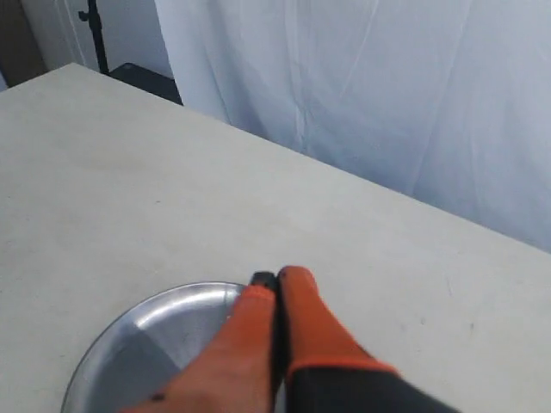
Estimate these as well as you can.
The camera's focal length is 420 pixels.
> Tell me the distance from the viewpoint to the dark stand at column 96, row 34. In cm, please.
121.2cm
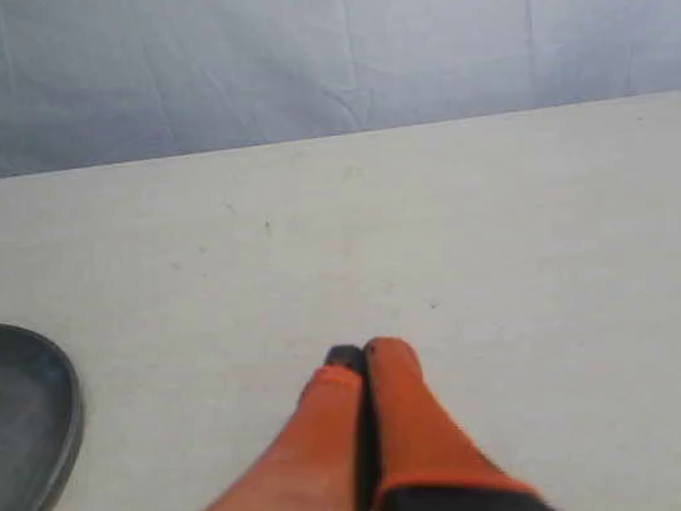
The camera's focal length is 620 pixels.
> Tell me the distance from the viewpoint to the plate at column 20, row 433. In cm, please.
35.8cm
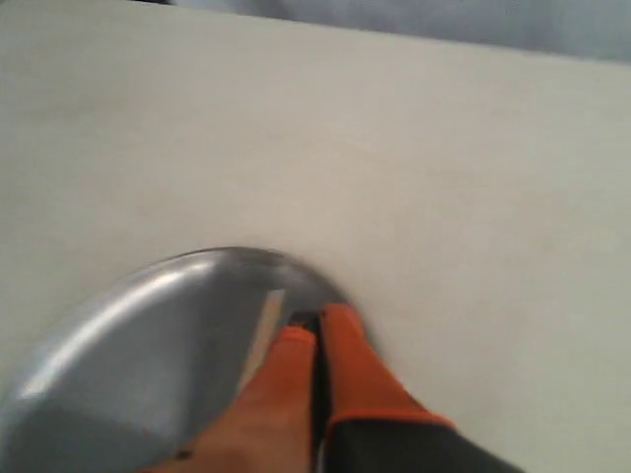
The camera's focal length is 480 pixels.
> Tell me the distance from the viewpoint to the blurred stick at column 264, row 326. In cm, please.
35.4cm
